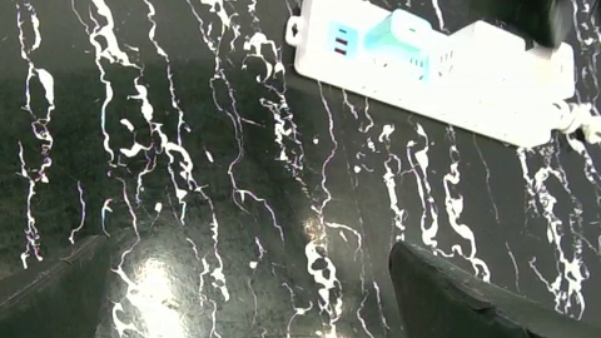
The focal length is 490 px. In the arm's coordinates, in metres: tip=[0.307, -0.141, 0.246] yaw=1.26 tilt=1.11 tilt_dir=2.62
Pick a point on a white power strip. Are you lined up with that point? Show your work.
White power strip: pixel (473, 79)
Where the gripper would land if lowered vertically: (128, 272)
Offset right in the picture: about 0.264 m
Offset up in the picture: about 0.167 m
Picture right, in the arm's axes = (cos(yaw), sin(yaw)) = (cos(1.26), sin(1.26)) = (0.306, 0.952)
Picture up, in the arm's axes = (-sin(yaw), cos(yaw)) = (-0.952, 0.306)
Move = offset right * picture right + offset up * picture up = 0.264 * (0.306, 0.952) + 0.167 * (-0.952, 0.306) = (-0.078, 0.302) m
New position = tip + move = (0.307, -0.141) + (-0.078, 0.302) = (0.229, 0.161) m
Distance to move = sqrt((-0.078)^2 + 0.302^2) = 0.312 m
Lined up (within 0.02 m)? 0.312 >= 0.02, so no
